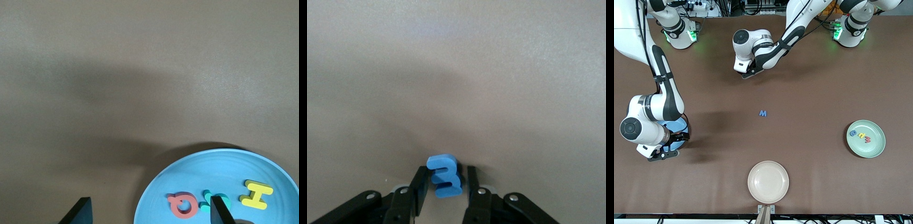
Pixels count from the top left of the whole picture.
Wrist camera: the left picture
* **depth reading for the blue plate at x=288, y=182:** 21.9 centimetres
